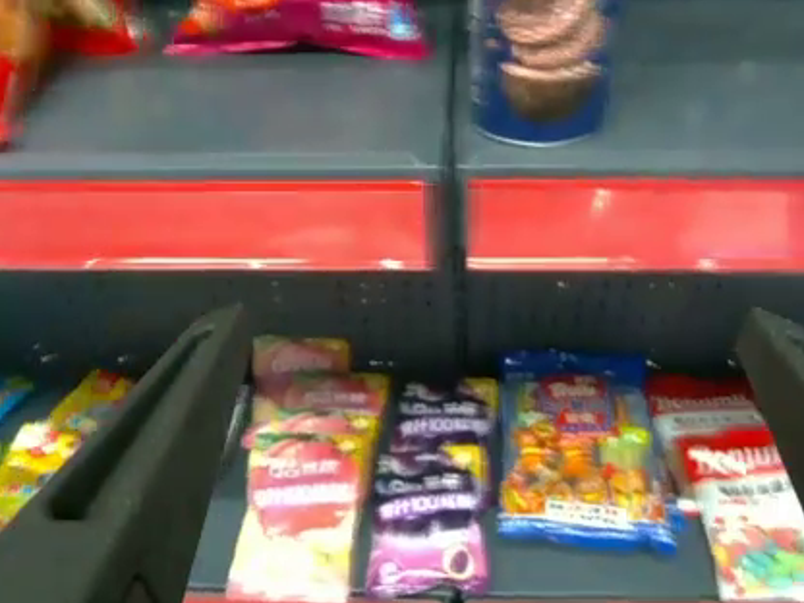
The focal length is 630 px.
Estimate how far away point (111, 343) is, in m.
0.745
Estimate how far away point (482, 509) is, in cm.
61.6
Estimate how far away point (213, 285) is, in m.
0.684
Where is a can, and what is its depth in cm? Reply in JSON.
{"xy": [540, 37], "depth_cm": 26.5}
